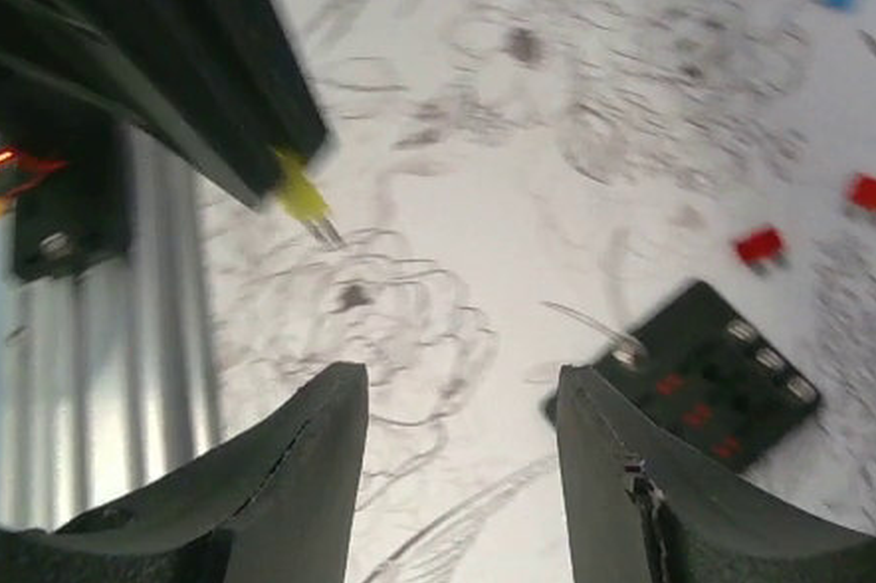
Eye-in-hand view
Question: Checking: how far is the yellow fuse at (304, 205) from my camera right now (cm)?
Answer: 14 centimetres

Question: how much do we shift the wrist sideways to center the fingers on the yellow fuse at (304, 205)
Report lengths in cm.
Answer: 2 centimetres left

